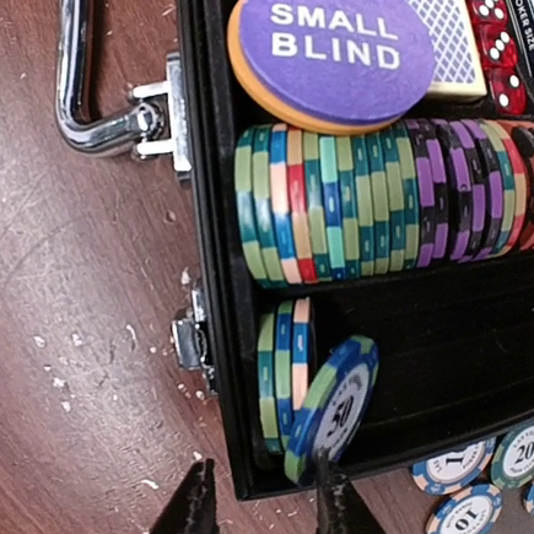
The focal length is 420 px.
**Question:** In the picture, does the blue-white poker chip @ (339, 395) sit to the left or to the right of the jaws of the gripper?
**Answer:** right

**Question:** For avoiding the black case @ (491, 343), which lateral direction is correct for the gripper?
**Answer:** left

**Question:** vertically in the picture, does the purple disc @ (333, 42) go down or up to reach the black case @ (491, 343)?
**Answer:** down

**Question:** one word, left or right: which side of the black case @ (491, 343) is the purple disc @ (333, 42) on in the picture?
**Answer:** left

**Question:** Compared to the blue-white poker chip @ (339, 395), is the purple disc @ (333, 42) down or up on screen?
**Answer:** up

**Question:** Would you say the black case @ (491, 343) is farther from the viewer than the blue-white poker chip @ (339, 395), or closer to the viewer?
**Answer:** farther

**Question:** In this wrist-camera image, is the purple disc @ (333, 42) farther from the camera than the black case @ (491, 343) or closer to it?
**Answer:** closer

